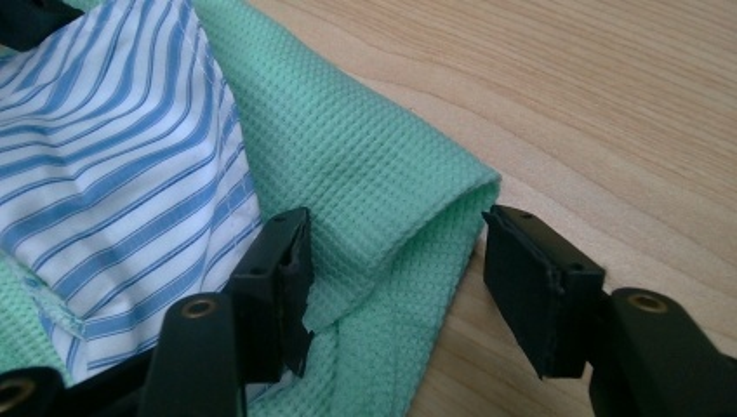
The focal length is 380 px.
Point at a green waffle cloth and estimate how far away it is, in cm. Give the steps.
Location: (348, 160)
Endpoints: (262, 212), (500, 180)
Size in pixels = sqrt((500 - 262)^2 + (212 - 180)^2) = 240 px
Actual size ≈ 6.0 cm
Depth = focal length * actual size / size in pixels = 380 * 6.0 / 240 = 9.5 cm
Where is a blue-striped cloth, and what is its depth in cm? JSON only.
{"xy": [131, 221], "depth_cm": 11.3}
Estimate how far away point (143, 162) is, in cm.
11.7
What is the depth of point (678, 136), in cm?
12.0
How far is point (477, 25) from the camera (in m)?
0.14
